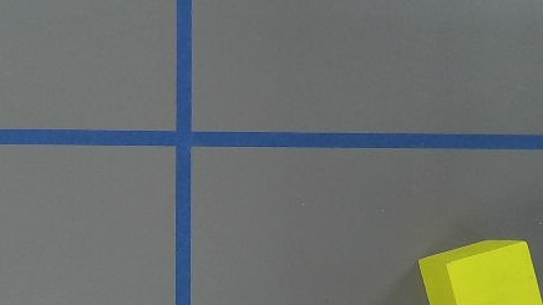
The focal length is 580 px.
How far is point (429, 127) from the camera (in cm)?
38.9
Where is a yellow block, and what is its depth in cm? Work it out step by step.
Position in the image: (483, 291)
Edge pixels: (429, 304), (534, 276)
Span in the image = √((534 - 429)² + (304 - 276)²) = 109 px
Real span ≈ 6.6 cm
Depth = focal length × real span / span in the image = 580 × 6.6 / 109 = 35.1 cm
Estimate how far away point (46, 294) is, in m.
0.376
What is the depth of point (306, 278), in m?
0.384
